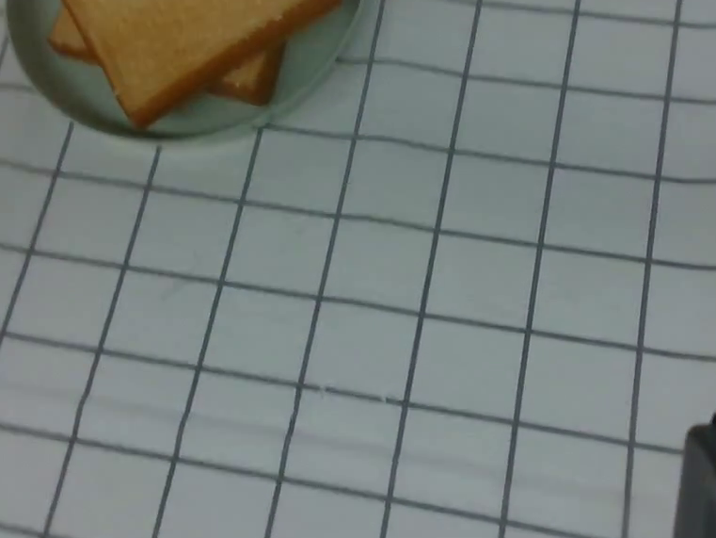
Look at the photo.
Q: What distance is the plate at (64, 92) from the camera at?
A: The camera is 436 millimeters from the plate at (64, 92).
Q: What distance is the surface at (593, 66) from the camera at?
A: The camera is 407 millimeters from the surface at (593, 66).
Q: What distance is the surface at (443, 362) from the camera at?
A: The camera is 373 millimeters from the surface at (443, 362).
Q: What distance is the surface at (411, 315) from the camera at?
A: The camera is 382 millimeters from the surface at (411, 315).
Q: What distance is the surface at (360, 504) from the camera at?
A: The camera is 358 millimeters from the surface at (360, 504).
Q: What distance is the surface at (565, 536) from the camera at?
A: The camera is 341 millimeters from the surface at (565, 536).
